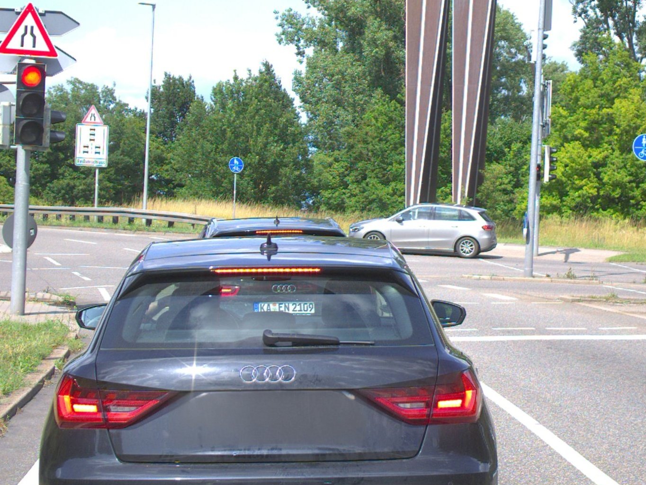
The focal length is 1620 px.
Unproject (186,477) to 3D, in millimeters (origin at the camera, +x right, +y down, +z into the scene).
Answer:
(-480, 822, 5727)

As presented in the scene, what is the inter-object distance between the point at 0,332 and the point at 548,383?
22.3 ft

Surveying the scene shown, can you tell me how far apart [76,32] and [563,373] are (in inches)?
399

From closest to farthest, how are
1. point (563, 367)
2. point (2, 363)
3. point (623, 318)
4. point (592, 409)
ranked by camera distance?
point (592, 409) < point (2, 363) < point (563, 367) < point (623, 318)

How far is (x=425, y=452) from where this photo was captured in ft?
18.9

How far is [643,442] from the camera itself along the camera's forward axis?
10754 millimetres

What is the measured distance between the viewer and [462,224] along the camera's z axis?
47.2m

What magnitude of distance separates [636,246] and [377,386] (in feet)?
169

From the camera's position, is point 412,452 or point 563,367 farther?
point 563,367

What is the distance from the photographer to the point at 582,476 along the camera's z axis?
9305 mm

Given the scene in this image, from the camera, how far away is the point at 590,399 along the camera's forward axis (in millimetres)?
12956

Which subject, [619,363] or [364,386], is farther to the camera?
[619,363]

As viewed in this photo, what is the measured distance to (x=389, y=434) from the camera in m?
5.75

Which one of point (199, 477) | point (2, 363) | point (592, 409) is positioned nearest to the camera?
point (199, 477)

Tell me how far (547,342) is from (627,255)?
104ft

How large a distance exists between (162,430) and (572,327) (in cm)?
1516

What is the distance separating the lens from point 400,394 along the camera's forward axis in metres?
5.73

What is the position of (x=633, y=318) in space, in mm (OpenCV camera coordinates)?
(4254, 1036, 22188)

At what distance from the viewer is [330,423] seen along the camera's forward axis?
573cm

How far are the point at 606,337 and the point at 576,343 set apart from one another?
799 mm

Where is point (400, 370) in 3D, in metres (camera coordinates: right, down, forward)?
(0.27, 0.45, 5.72)

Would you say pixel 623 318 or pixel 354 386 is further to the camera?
pixel 623 318

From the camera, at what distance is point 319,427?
5.84 metres
